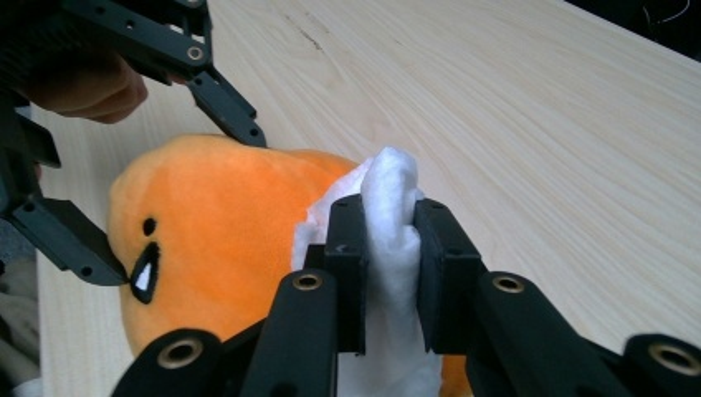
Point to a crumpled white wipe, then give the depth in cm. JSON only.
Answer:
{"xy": [389, 191], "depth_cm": 9.1}

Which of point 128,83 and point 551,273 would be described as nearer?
point 128,83

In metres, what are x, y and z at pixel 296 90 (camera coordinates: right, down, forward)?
(-0.048, -0.098, 0.326)

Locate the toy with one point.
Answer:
(215, 224)

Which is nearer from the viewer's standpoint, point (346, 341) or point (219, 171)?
point (346, 341)

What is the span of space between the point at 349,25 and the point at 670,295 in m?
0.37

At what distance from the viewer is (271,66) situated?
1.143ft

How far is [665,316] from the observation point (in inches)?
7.84

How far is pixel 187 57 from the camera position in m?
0.13

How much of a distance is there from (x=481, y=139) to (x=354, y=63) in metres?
0.15

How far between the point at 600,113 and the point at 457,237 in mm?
321

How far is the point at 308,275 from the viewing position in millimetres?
69

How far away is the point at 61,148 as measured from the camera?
272mm

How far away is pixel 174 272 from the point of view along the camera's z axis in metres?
0.13

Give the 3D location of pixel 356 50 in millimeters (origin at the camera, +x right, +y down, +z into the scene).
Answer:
(6, -153, 371)

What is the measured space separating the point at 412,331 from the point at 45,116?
0.35m

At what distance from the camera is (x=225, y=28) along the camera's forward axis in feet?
1.30

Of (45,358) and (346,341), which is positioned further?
(45,358)

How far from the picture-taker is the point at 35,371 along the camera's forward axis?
9.85 inches
